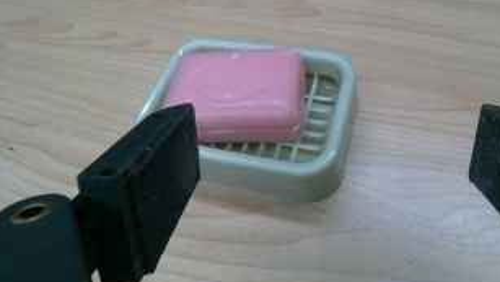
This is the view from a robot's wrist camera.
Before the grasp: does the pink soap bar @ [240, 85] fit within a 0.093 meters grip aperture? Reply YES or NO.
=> YES
